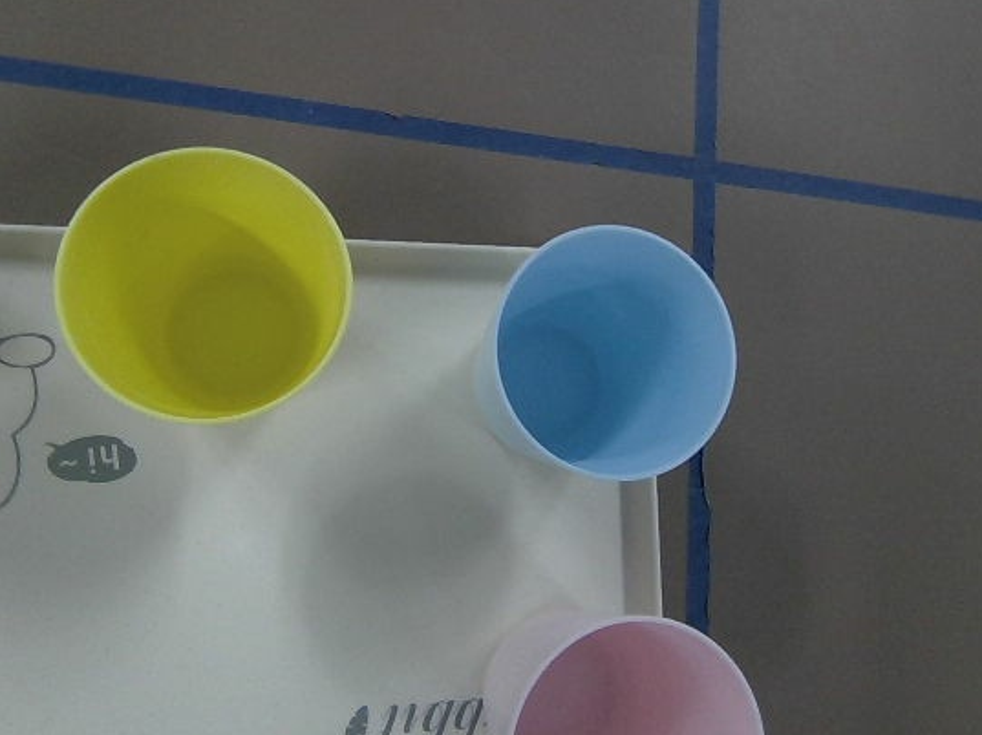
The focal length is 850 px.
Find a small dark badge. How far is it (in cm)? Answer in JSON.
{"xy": [92, 459], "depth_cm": 29.4}
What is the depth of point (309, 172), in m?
0.33
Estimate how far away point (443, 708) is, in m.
0.31
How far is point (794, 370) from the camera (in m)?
0.36
